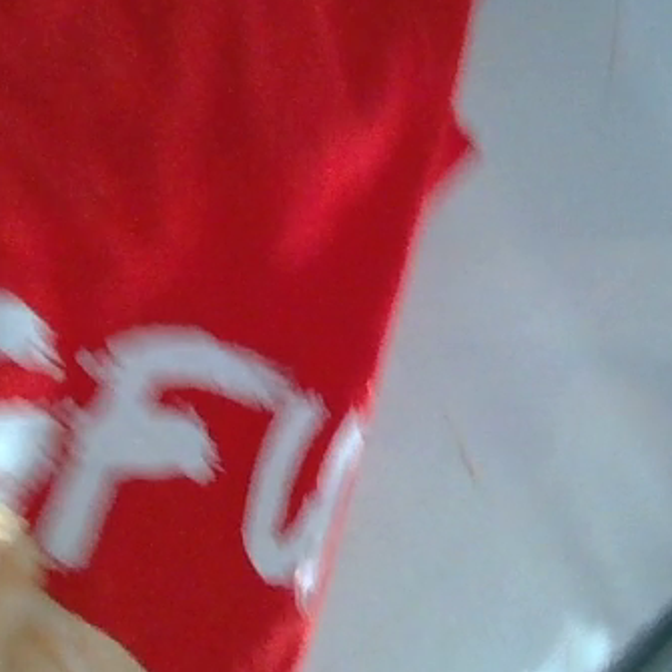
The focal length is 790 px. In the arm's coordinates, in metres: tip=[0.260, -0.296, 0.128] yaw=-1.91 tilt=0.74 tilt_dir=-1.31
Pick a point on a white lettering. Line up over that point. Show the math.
White lettering: pixel (161, 436)
Going straight down, the gripper lands at: (65, 467)
Offset right in the image ≈ 0.024 m
Offset up in the image ≈ 0.004 m
Image right, in the arm's axes = (cos(yaw), sin(yaw)) = (cos(-1.91), sin(-1.91)) = (-0.333, -0.943)
Image up, in the arm's axes = (-sin(yaw), cos(yaw)) = (0.943, -0.333)
Move = offset right · image right + offset up · image up = 0.024 · (-0.333, -0.943) + 0.004 · (0.943, -0.333) = (-0.004, -0.024) m
Target = tip + move = (0.260, -0.296) + (-0.004, -0.024) = (0.256, -0.320) m
Distance to move = √((-0.004)² + (-0.024)²) = 0.024 m
Already lined up (within 0.02 m)? 0.024 ≥ 0.02, so no
